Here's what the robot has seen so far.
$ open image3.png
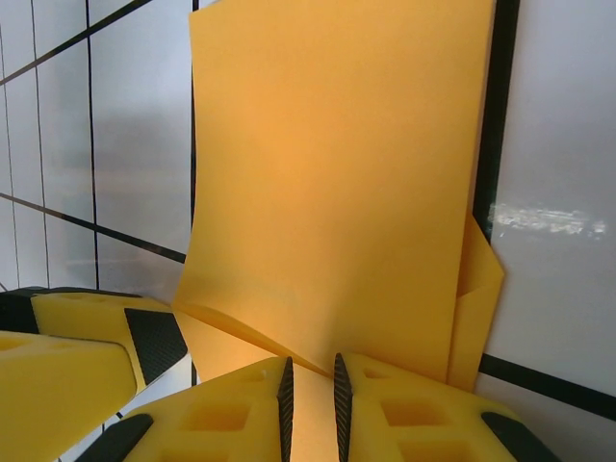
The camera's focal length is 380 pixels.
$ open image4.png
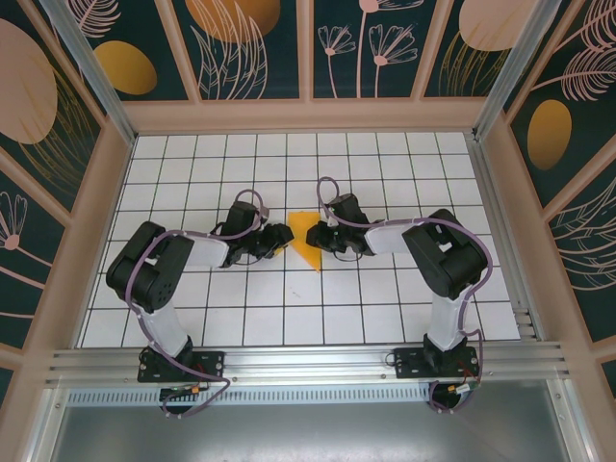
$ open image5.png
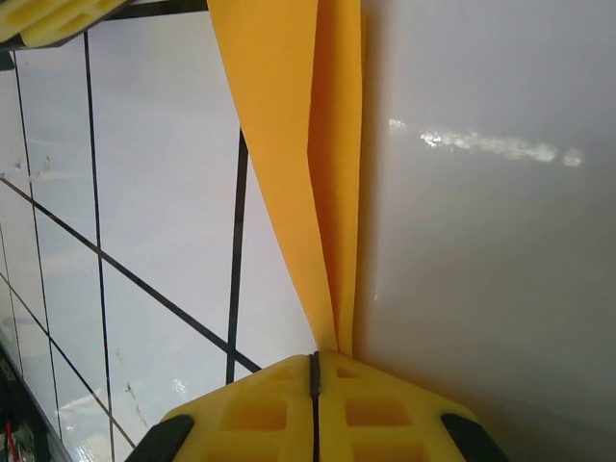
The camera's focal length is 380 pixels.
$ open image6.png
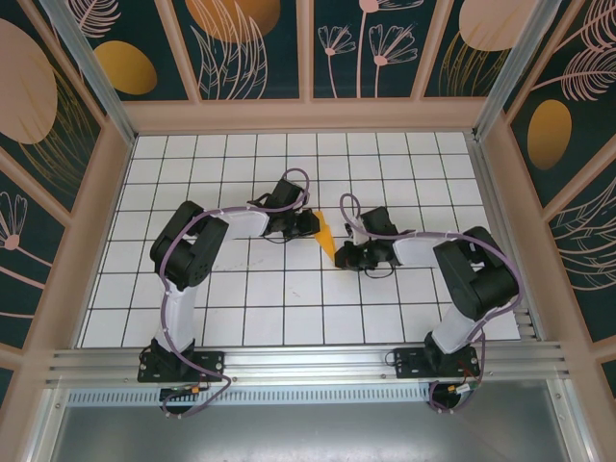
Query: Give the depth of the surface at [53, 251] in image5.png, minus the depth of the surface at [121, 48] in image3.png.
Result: 6.3 cm.
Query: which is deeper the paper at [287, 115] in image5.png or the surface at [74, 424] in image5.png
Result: The surface at [74, 424] in image5.png.
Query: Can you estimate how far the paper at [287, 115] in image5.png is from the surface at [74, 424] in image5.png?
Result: 29.8 cm.
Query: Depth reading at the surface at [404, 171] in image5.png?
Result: 7.3 cm.
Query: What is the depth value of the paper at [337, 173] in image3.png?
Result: 9.2 cm.
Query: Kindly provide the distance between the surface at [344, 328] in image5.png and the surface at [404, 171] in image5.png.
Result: 3.7 cm.
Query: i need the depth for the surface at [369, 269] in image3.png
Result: 8.8 cm.
